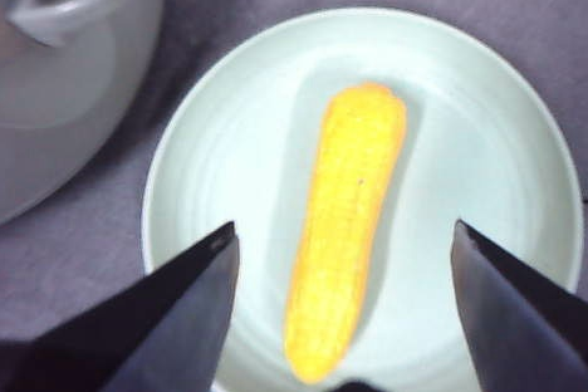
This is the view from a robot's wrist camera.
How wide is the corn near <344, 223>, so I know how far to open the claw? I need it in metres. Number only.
0.030

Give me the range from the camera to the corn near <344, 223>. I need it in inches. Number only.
9.5

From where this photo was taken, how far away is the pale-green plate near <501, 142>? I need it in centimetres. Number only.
27.9

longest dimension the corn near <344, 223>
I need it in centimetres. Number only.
13.1

